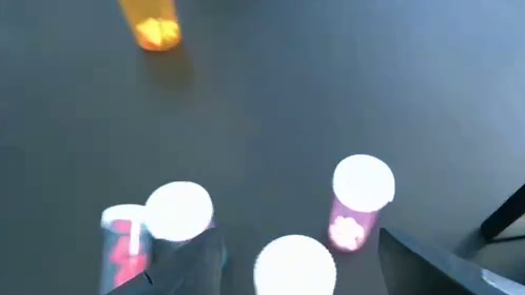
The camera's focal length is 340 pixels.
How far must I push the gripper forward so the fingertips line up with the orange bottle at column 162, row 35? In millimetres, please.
229 millimetres
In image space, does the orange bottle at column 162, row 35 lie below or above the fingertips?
above
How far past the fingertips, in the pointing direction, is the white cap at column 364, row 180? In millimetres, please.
47 millimetres
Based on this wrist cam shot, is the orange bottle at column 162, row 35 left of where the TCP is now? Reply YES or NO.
YES
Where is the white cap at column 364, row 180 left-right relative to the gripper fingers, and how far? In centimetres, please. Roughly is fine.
right by 3 centimetres
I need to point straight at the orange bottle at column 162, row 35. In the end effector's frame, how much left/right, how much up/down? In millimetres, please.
left by 110 millimetres, then up by 76 millimetres
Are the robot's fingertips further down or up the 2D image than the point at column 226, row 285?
up
